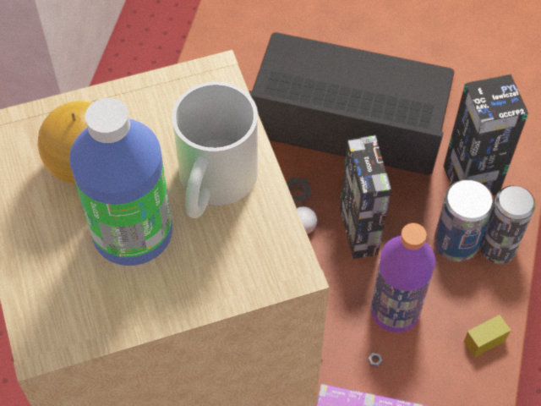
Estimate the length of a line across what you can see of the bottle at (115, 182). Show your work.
Real size ≈ 6.5 cm
Opposite edges: (79, 192), (163, 170)
Apparent size = sqrt((163 - 79)^2 + (192 - 170)^2) = 87 px
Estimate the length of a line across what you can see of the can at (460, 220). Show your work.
Real size ≈ 6.4 cm
Opposite edges: (439, 214), (485, 227)
Apparent size = sqrt((485 - 439)^2 + (227 - 214)^2) = 48 px
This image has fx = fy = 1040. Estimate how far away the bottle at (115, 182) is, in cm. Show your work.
Depth = focal length * real size / apparent size = 1040 * 6.5 / 87 = 77.7 cm
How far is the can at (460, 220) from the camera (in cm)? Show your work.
Depth = focal length * real size / apparent size = 1040 * 6.4 / 48 = 138.7 cm
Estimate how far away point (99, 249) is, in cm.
84.9
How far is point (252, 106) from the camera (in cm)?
83.4
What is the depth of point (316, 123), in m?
1.456
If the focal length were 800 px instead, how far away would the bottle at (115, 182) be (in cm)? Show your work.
Depth = focal length * real size / apparent size = 800 * 6.5 / 87 = 59.8 cm
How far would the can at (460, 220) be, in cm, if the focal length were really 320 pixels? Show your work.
Depth = focal length * real size / apparent size = 320 * 6.4 / 48 = 42.7 cm
